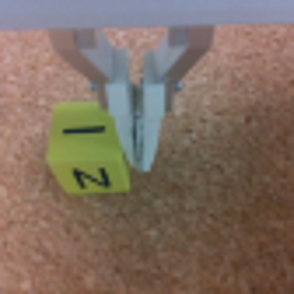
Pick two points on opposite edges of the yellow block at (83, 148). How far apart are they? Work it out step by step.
True span ≈ 3.0 cm
Edges: (50, 148), (120, 148)
Span in pixels = 120 - 50 = 70 px
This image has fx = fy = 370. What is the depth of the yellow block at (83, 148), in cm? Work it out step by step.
Distance from the camera = focal length × true span / span in pixels = 370 × 3.0 / 70 = 15.9 cm
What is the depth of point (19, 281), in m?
0.17
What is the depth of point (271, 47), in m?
0.24
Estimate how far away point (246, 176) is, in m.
0.19
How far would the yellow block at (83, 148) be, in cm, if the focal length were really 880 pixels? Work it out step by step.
Distance from the camera = focal length × true span / span in pixels = 880 × 3.0 / 70 = 37.7 cm
